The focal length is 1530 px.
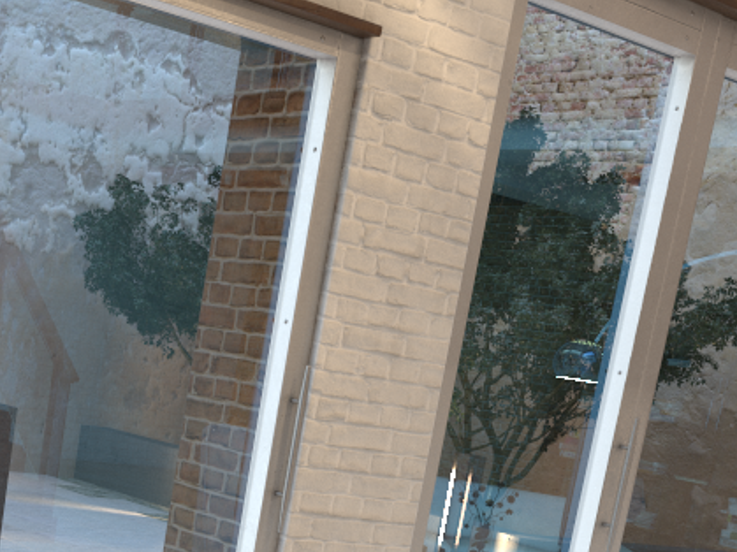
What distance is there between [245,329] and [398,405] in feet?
1.97

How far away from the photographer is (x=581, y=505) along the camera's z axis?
5.74m

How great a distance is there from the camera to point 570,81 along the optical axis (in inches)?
216

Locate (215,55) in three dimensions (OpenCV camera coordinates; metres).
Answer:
(-0.43, -0.60, 4.55)

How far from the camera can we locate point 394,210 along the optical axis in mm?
4902

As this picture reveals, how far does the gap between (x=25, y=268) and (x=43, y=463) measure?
53 cm

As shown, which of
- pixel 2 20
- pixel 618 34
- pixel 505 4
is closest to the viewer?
pixel 2 20

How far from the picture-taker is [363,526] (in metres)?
4.92

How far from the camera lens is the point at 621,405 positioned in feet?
18.8

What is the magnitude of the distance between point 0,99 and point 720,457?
3.35 meters

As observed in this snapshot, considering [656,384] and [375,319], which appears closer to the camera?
[375,319]

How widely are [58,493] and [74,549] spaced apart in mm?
176

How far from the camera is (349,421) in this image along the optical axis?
15.9 feet

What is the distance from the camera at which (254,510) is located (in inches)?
185

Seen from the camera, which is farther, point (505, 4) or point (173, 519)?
point (505, 4)

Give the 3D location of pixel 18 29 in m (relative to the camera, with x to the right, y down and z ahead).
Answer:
(-0.90, -0.62, 4.15)

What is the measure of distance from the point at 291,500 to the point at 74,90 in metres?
1.35

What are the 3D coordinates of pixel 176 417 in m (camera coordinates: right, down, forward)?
(-0.56, 0.40, 4.53)

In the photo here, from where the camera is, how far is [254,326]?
470cm

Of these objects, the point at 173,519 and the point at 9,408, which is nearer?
the point at 9,408

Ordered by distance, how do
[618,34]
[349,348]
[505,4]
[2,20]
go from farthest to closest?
[618,34] > [505,4] > [349,348] > [2,20]

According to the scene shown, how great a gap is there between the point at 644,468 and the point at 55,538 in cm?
255

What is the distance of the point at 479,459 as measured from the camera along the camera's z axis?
5369 mm
